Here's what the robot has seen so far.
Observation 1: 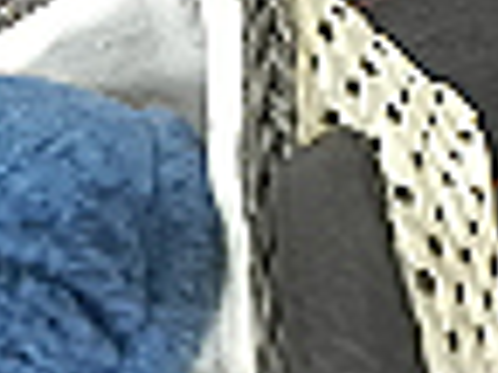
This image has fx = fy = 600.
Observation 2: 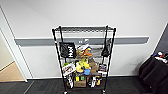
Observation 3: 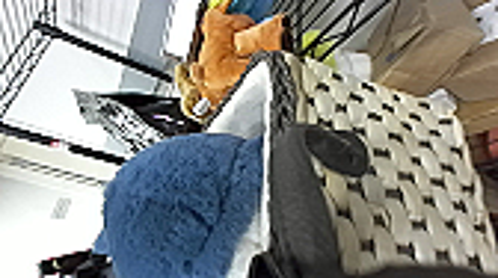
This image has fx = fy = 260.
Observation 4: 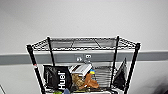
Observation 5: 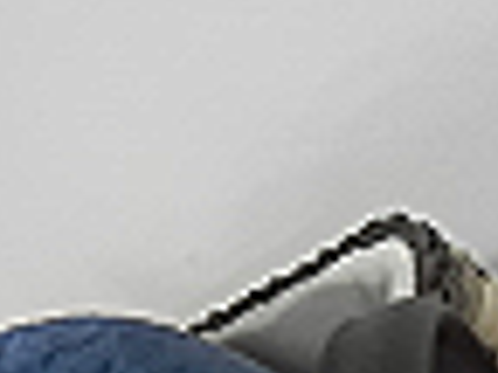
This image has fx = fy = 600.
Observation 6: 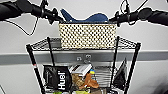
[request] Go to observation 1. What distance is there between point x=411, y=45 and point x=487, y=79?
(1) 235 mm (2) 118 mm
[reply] (2) 118 mm
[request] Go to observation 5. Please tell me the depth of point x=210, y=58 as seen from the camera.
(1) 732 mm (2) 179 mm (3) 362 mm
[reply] (3) 362 mm
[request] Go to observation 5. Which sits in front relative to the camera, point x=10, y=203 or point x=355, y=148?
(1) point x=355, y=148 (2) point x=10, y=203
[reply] (1) point x=355, y=148
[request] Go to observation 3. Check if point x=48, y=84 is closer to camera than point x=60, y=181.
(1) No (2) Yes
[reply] (2) Yes
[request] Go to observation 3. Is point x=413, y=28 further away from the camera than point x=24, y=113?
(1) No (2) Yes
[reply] (1) No
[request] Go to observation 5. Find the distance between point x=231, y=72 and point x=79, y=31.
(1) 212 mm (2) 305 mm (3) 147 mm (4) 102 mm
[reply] (4) 102 mm
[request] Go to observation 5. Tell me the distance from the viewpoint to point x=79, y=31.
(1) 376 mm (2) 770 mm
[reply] (1) 376 mm
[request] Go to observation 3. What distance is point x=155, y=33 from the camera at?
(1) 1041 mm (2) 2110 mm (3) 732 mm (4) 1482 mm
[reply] (3) 732 mm
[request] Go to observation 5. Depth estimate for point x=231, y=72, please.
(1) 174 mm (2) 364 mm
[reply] (2) 364 mm
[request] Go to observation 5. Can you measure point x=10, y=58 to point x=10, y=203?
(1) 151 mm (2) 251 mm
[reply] (1) 151 mm
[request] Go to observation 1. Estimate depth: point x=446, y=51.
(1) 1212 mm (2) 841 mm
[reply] (2) 841 mm
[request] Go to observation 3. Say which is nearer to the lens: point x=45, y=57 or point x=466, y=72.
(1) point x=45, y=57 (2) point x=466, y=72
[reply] (2) point x=466, y=72
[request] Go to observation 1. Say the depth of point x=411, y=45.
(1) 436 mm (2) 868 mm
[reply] (2) 868 mm
